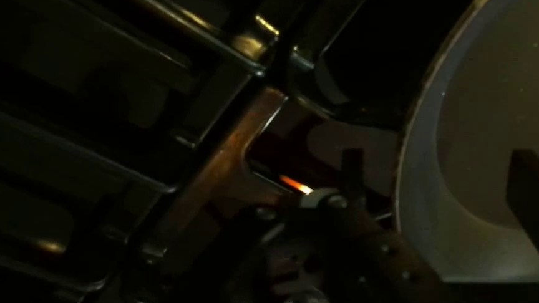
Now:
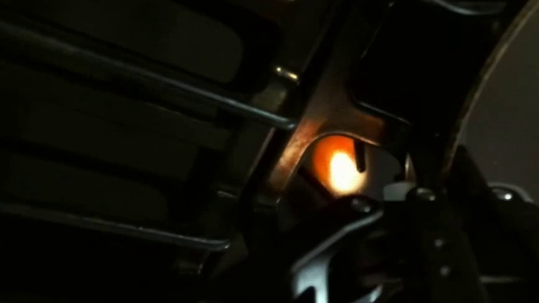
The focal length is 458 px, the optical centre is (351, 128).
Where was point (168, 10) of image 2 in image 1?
[81, 69]
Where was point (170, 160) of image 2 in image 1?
[66, 197]
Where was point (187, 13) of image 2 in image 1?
[99, 74]
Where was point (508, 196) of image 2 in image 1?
on the gripper
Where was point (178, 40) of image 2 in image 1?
[88, 95]
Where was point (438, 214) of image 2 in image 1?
on the gripper
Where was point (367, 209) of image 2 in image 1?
on the gripper
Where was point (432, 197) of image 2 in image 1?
on the gripper
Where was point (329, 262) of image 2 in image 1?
on the gripper
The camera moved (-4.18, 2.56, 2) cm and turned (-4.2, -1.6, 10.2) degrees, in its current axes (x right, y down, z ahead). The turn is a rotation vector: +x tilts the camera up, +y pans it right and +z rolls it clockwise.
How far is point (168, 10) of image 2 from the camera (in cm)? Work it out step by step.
In image 1: (81, 69)
Lens distortion: small
With the camera's turn undone = (81, 69) rotated by (4.2, 1.6, -10.2) degrees = (87, 83)
Disparity in x = 87 - 168 = -81 px
Pixels from centre = 87 - 351 = -264 px
Depth = (focal length * move right - pixels from centre * move ahead) / disparity = (458 * (-4.18) - (-264) * 2) / (-81) = (-1914.44 - (-528)) / (-81) = -1386.44 / (-81) = 17.1 cm
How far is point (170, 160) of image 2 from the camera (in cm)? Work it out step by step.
In image 1: (66, 197)
Lens distortion: small
With the camera's turn undone = (66, 197) rotated by (4.2, 1.6, -10.2) degrees = (100, 209)
Disparity in x = 100 - 170 = -70 px
Pixels from centre = 100 - 351 = -251 px
Depth = (focal length * move right - pixels from centre * move ahead) / disparity = (458 * (-4.18) - (-251) * 2) / (-70) = (-1914.44 - (-502)) / (-70) = -1412.44 / (-70) = 20.2 cm
